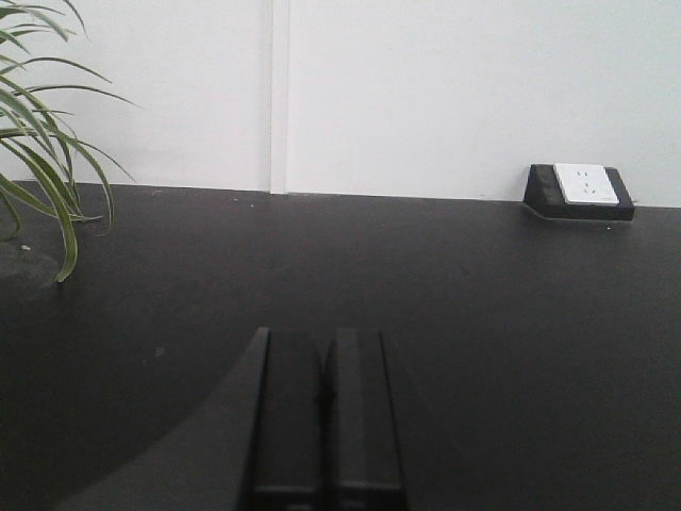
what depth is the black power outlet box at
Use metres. Measured from the camera, the black power outlet box is 0.848 m away.
